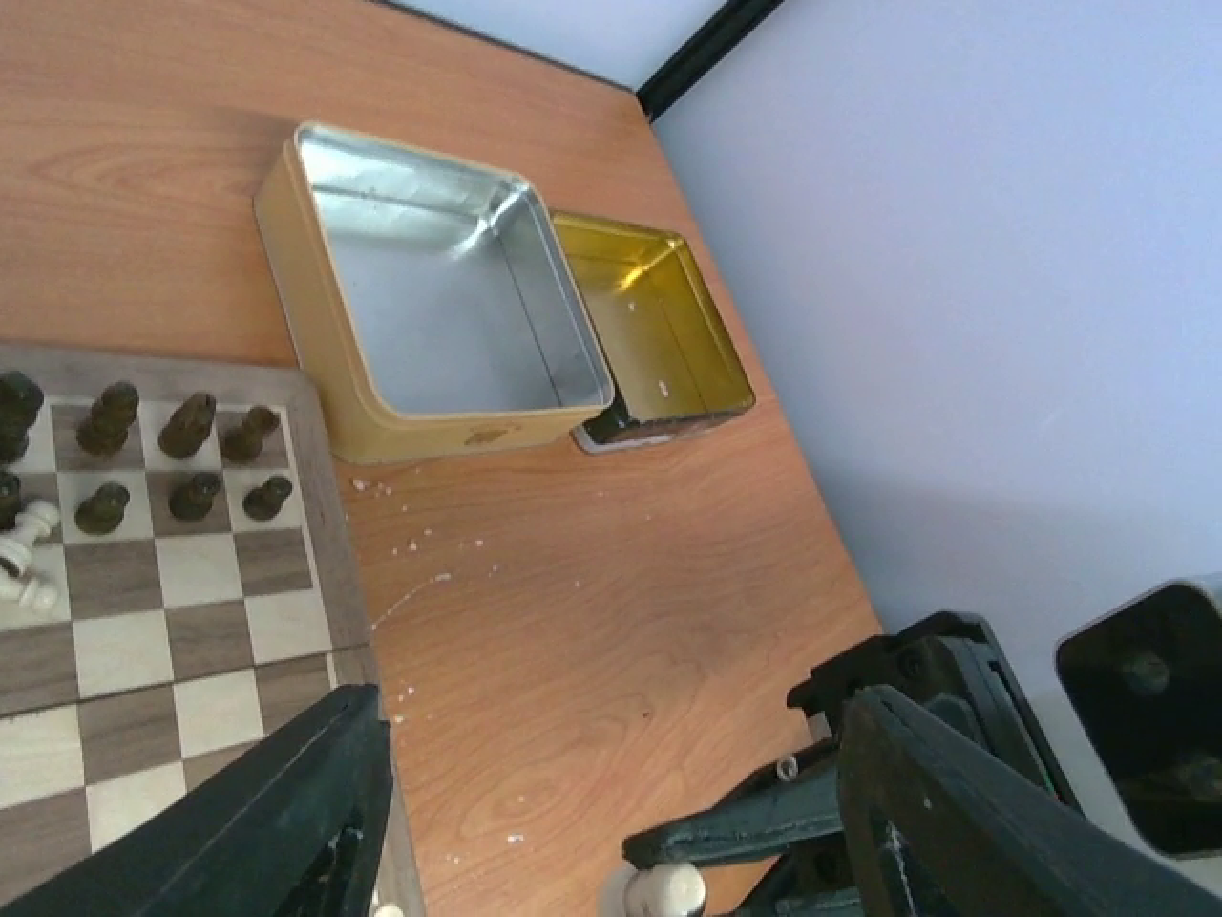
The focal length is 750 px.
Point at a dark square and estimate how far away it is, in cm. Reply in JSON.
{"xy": [273, 562], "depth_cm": 33.0}
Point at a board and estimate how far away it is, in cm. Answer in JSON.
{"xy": [193, 635], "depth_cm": 29.6}
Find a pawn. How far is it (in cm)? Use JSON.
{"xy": [264, 501], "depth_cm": 32.4}
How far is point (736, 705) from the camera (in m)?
0.543
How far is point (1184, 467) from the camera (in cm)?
61.4
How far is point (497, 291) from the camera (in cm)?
53.9
